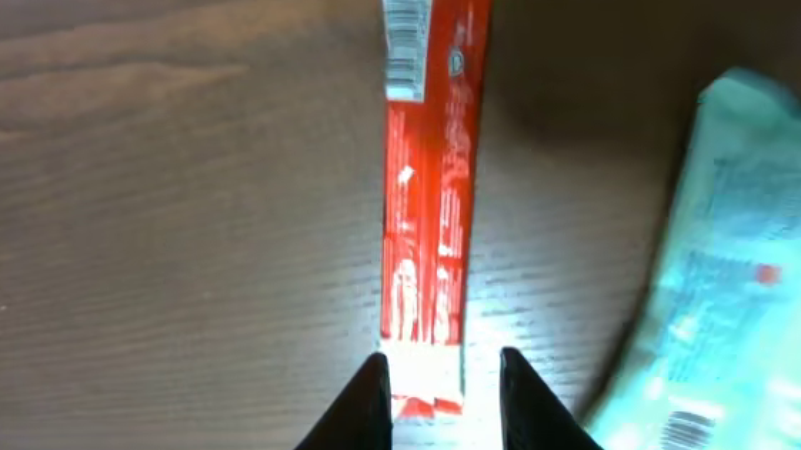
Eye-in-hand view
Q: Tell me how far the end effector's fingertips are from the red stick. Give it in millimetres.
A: Estimated at 77 millimeters.
